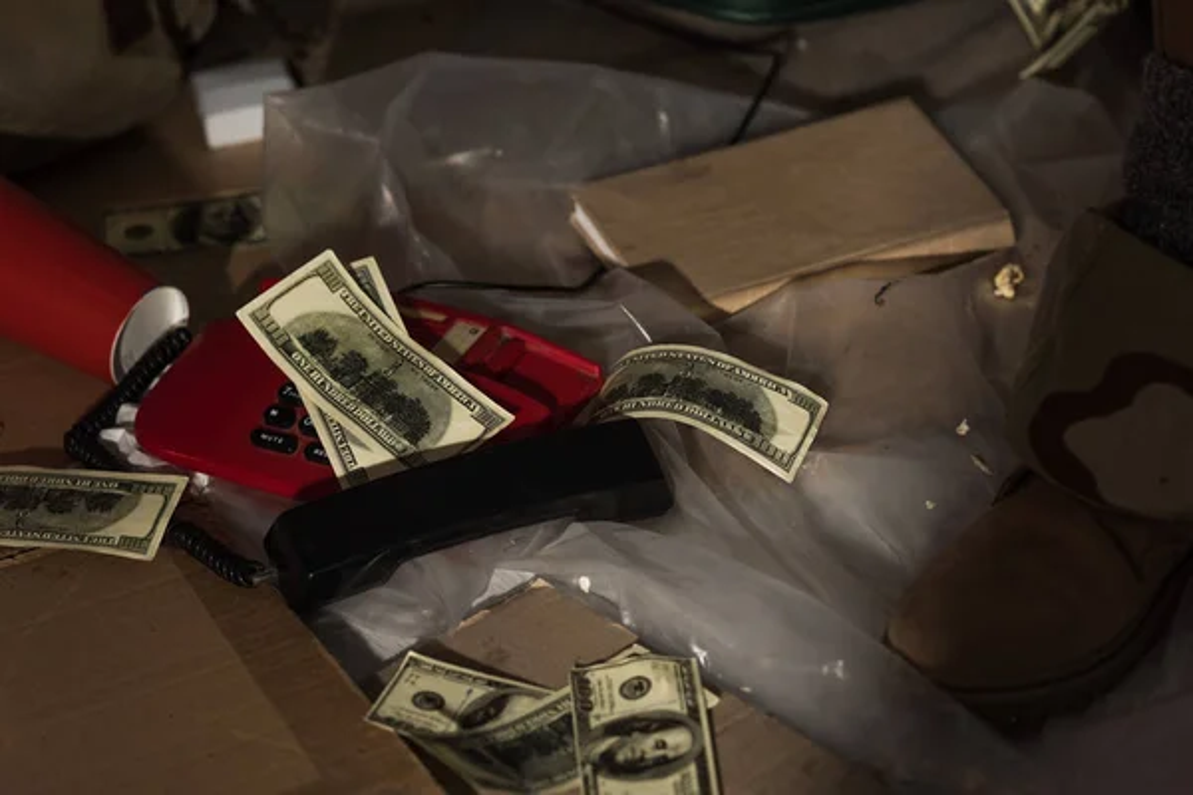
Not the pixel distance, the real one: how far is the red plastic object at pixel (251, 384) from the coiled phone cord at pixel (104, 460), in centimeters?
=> Approximately 9.5 cm
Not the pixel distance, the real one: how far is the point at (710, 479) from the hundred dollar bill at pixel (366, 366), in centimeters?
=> Approximately 20.9 cm
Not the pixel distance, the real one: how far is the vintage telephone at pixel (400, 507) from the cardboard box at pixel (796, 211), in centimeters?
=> Approximately 38.0 cm
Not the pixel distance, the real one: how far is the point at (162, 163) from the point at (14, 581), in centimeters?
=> Approximately 42.0 cm
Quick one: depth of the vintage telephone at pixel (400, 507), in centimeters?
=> Approximately 111.6 cm
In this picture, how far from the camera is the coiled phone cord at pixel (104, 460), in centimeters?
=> Approximately 119.8 cm
